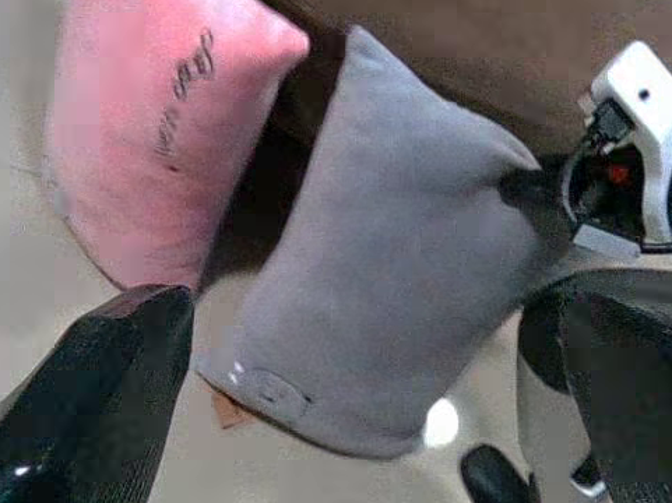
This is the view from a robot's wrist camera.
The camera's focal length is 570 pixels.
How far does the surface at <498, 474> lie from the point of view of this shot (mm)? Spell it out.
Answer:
Six hundred fifty-two millimetres
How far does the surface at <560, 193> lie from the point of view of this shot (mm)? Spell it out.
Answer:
Three hundred forty millimetres
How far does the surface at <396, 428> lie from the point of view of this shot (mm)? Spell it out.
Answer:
Six hundred thirty-six millimetres
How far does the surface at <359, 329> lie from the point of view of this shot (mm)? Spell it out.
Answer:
Five hundred two millimetres
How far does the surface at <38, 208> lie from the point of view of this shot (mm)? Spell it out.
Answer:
Six hundred seventy-nine millimetres
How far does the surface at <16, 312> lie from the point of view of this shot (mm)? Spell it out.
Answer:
Six hundred thirteen millimetres
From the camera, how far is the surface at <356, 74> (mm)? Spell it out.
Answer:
Four hundred seven millimetres
